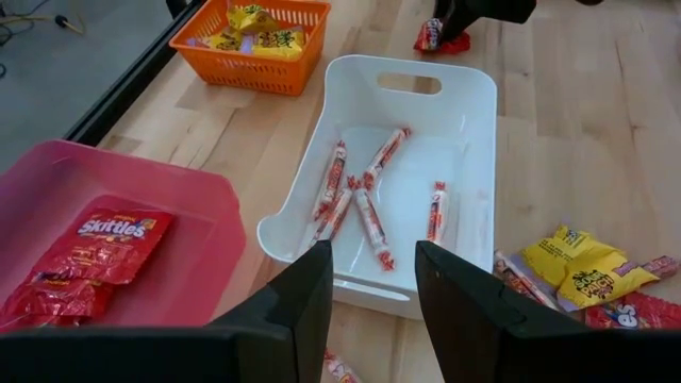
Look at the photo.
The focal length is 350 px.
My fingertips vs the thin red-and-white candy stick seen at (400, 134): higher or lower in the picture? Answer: Lower.
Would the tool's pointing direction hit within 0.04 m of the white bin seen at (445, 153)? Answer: No.
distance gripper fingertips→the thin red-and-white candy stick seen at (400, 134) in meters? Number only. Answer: 0.240
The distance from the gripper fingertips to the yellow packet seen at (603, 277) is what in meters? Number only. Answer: 0.213
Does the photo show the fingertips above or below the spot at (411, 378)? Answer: Above.
